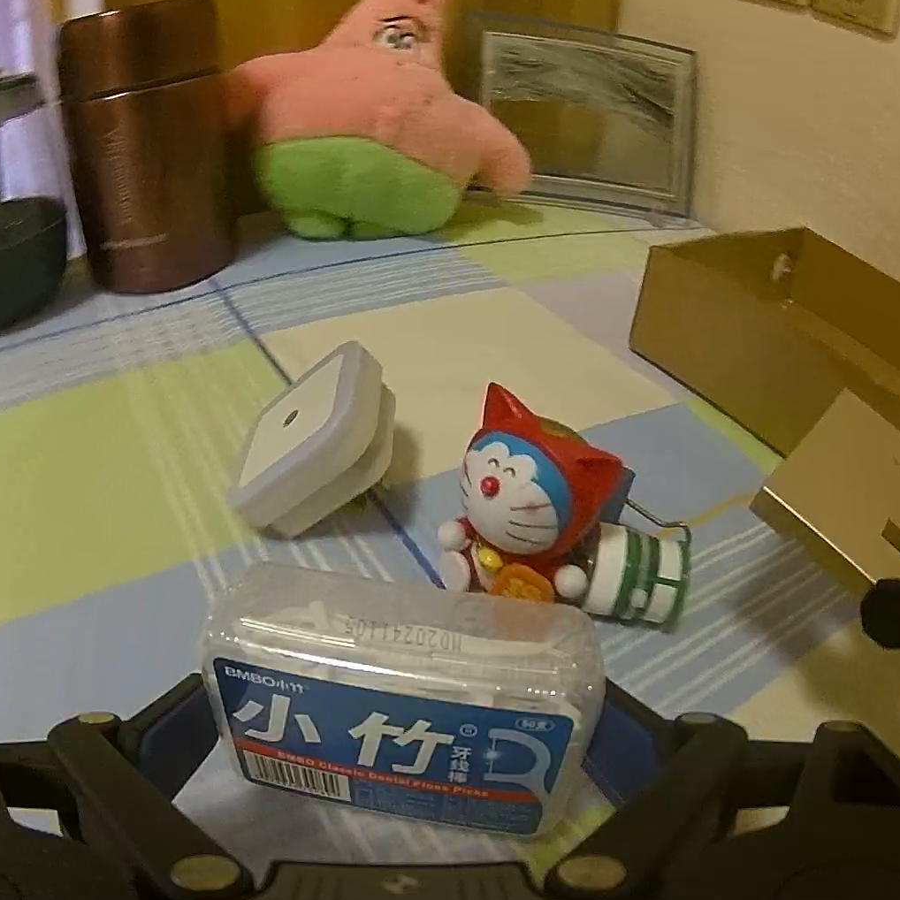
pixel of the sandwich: not in the image
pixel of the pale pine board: not found
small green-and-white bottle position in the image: (639, 571)
